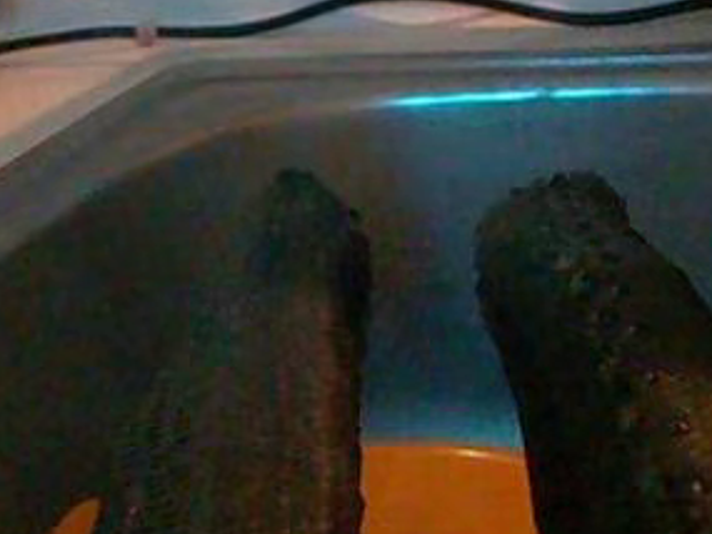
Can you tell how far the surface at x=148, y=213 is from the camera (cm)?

37.3 centimeters

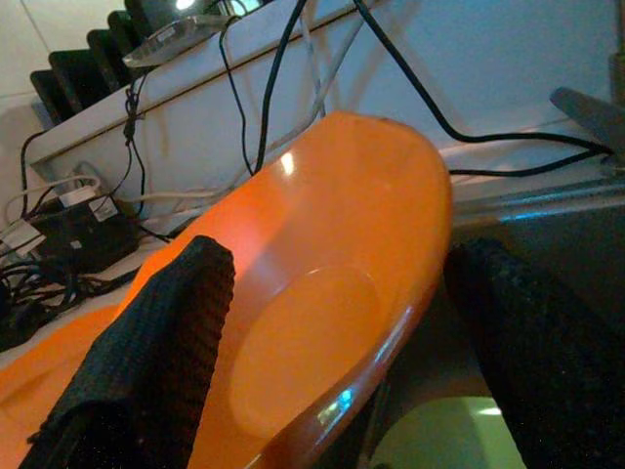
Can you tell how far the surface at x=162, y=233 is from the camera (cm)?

66.3 centimeters

